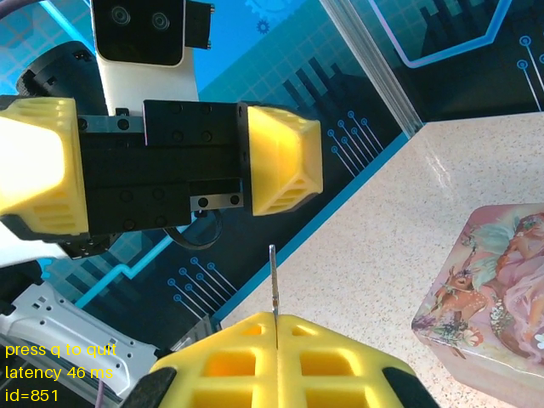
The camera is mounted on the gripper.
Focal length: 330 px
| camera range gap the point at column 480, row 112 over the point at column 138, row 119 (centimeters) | 54 |
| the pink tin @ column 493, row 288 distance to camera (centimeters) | 30 |
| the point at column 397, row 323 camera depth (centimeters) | 44 |
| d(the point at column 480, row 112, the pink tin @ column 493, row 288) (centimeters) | 56 |
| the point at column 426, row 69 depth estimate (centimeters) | 75 |
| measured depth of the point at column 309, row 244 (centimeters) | 76 |
